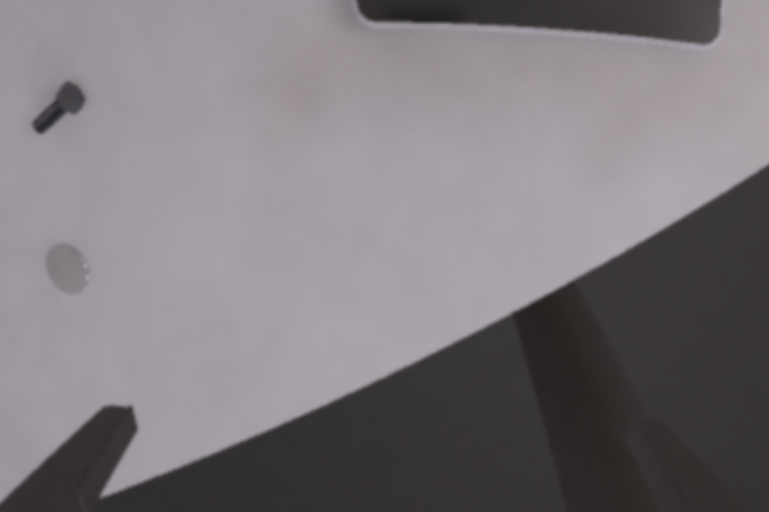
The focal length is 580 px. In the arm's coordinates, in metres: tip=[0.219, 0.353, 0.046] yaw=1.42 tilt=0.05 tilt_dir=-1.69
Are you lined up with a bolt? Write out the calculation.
Bolt: pixel (63, 103)
Where the gripper would land: (403, 233)
Gap right in the picture ≈ -0.140 m
Gap up in the picture ≈ 0.055 m
Picture right, in the arm's axes = (cos(yaw), sin(yaw)) = (cos(1.42), sin(1.42)) = (0.150, 0.989)
Picture up, in the arm's axes = (-sin(yaw), cos(yaw)) = (-0.989, 0.150)
Move = gap right * picture right + gap up * picture up = -0.140 * (0.150, 0.989) + 0.055 * (-0.989, 0.150) = (-0.075, -0.130) m
Target = tip + move = (0.219, 0.353) + (-0.075, -0.130) = (0.144, 0.223) m
Length of the move = sqrt((-0.075)^2 + (-0.130)^2) = 0.150 m
Lined up (within 0.02 m)? 0.150 >= 0.02, so no
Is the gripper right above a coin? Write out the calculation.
Coin: pixel (67, 268)
Where the gripper would land: (403, 233)
Gap right in the picture ≈ -0.157 m
Gap up in the picture ≈ -0.024 m
Picture right, in the arm's axes = (cos(yaw), sin(yaw)) = (cos(1.42), sin(1.42)) = (0.150, 0.989)
Picture up, in the arm's axes = (-sin(yaw), cos(yaw)) = (-0.989, 0.150)
Move = gap right * picture right + gap up * picture up = -0.157 * (0.150, 0.989) + (-0.024) * (-0.989, 0.150) = (0.000, -0.159) m
Target = tip + move = (0.219, 0.353) + (0.000, -0.159) = (0.219, 0.194) m
Length of the move = sqrt(0.000^2 + (-0.159)^2) = 0.159 m
Lined up (within 0.02 m)? 0.159 >= 0.02, so no
